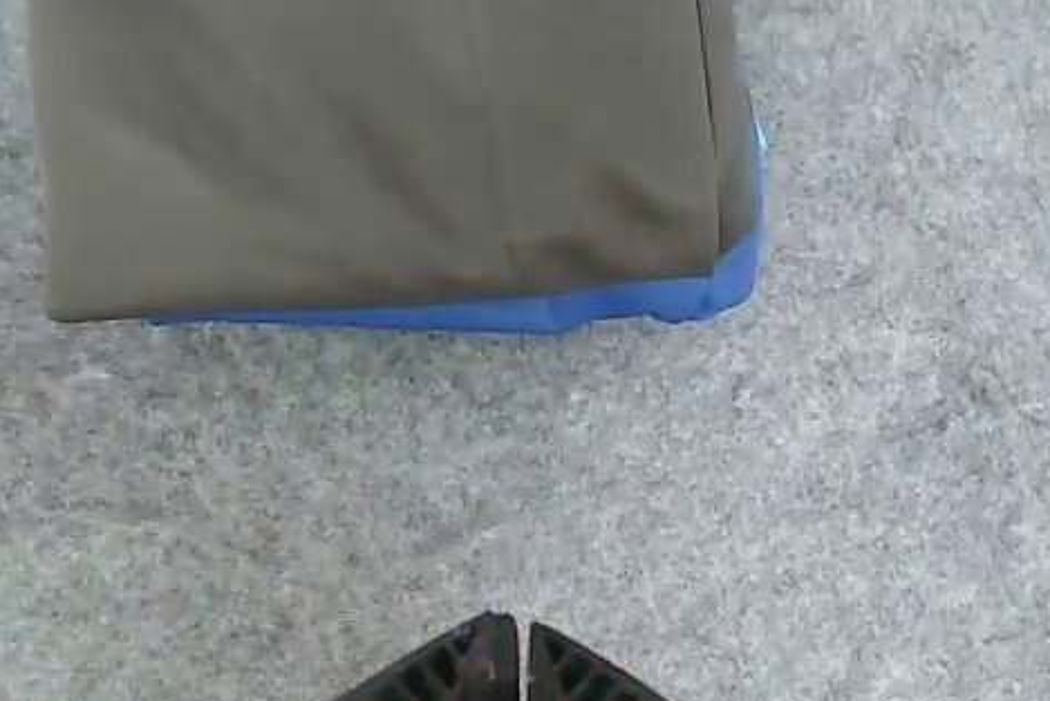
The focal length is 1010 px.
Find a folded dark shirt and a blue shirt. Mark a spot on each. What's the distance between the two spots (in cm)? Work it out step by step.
Folded dark shirt: pixel (381, 113), depth: about 21.1 cm
Blue shirt: pixel (529, 305), depth: about 24.0 cm
Offset in the image plane: about 4.6 cm
Depth offset = 24.0 - 21.1 = 2.9 cm
Total distance = sqrt(offset in the image plane^2 + depth offset^2) = sqrt(4.6^2 + 2.9^2) = 5.4 cm
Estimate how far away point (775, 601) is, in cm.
29.7
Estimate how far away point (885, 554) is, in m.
0.305
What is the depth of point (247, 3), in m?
0.209
